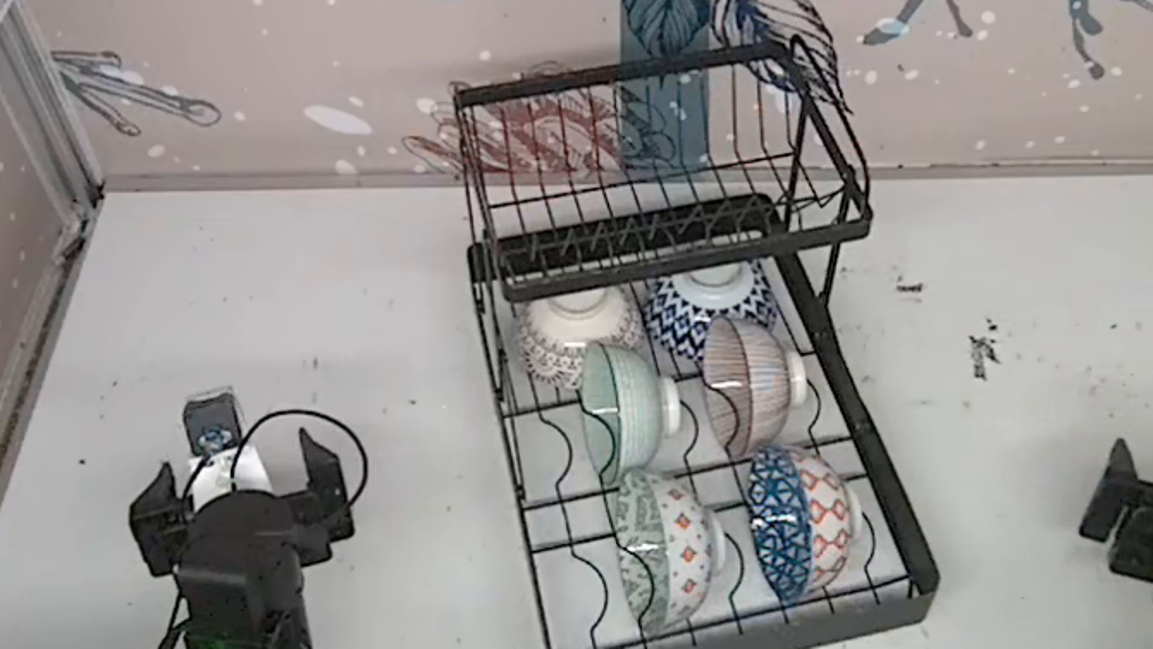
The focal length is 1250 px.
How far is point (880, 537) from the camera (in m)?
0.961
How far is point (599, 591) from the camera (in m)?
0.932
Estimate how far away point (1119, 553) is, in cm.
85.7
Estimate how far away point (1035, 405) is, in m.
1.072
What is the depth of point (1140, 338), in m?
1.111
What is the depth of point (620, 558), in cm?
95.9
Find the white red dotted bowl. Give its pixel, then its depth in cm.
(570, 327), 103.3 cm
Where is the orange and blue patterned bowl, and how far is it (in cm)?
(685, 305), 104.8 cm
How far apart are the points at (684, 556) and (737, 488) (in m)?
0.140
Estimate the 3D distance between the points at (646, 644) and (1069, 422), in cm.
40.9
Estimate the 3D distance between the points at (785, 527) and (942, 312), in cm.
27.7
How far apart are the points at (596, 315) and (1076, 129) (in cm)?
54.6
